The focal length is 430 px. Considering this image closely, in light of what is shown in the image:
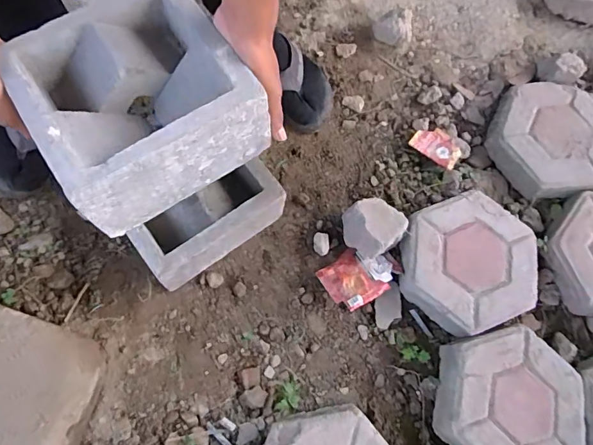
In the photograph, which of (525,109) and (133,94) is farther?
(525,109)

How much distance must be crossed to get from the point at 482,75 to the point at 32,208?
0.800 metres

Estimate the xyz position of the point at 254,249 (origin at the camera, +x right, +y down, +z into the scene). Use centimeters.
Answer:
(-6.4, 4.2, 66.0)

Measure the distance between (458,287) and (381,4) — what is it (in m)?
0.566

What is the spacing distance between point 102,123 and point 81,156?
0.063m

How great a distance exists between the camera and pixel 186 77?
440mm

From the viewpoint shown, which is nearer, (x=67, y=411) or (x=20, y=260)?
(x=67, y=411)

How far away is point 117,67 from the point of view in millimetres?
415

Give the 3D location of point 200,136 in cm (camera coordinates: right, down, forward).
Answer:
(-8.9, -8.0, 39.9)

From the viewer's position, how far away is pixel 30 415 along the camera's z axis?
0.474 metres

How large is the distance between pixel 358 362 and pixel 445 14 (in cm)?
67.4

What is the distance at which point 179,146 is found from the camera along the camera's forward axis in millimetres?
391

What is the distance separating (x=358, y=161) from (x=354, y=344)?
0.301 metres

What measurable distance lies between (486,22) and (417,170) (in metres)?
0.349

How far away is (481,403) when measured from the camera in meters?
0.582

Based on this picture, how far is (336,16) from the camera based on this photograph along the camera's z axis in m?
0.812

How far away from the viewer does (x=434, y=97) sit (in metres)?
0.774

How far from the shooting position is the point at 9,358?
491 mm

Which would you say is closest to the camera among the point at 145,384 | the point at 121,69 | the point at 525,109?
the point at 121,69

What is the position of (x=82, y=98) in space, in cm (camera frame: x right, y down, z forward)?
(-22.1, -12.8, 44.4)

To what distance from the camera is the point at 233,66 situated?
1.357 feet

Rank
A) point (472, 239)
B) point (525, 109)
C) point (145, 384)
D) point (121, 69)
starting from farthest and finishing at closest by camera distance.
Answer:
point (525, 109)
point (472, 239)
point (145, 384)
point (121, 69)

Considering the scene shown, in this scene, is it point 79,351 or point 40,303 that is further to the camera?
point 40,303
